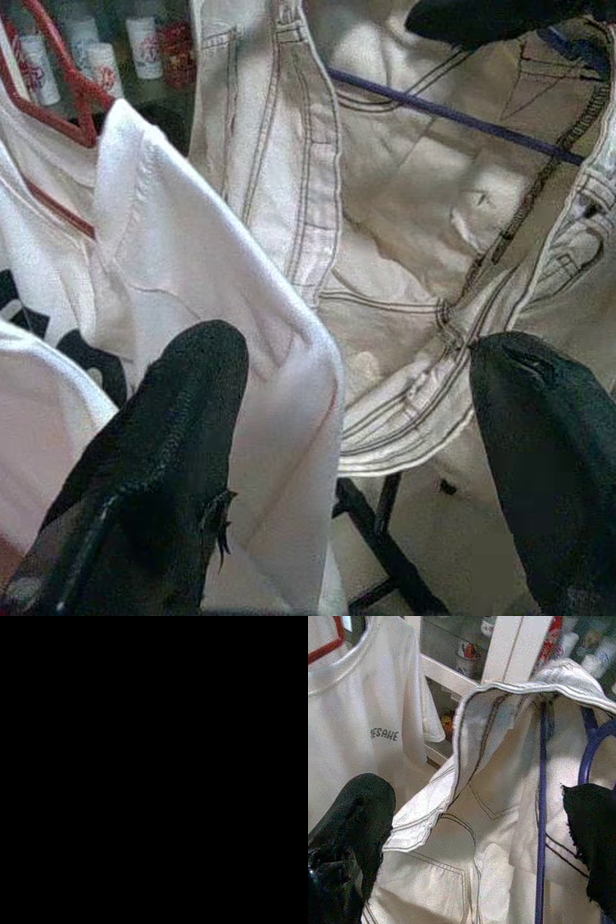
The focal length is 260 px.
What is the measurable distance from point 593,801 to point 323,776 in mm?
329

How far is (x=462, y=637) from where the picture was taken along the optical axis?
0.78m

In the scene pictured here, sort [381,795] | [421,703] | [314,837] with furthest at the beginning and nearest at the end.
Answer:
[421,703], [381,795], [314,837]

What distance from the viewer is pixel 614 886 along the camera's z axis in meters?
0.07

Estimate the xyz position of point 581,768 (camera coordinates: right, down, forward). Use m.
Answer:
(0.060, -0.001, 0.132)

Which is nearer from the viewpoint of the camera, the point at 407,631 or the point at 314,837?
the point at 314,837

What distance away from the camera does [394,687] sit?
39.0 centimetres

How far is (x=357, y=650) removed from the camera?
11.58 inches

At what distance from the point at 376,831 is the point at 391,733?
0.37 metres

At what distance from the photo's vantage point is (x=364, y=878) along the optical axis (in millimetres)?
74

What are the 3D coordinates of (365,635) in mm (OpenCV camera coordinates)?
(-109, -151, 293)

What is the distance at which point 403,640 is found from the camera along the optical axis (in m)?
0.36

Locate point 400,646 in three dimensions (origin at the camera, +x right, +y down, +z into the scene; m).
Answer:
(-0.087, -0.172, 0.363)

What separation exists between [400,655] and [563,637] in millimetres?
426

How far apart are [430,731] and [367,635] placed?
26.2 cm

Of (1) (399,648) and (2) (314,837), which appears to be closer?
(2) (314,837)

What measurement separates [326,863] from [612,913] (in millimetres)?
77

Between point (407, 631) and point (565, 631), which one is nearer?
point (407, 631)

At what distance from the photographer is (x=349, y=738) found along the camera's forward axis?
0.34 metres

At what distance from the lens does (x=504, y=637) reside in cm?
59.5

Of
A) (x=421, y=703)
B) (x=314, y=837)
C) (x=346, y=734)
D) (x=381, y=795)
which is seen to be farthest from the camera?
(x=421, y=703)

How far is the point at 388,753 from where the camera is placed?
0.45 meters

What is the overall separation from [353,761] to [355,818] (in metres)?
0.32
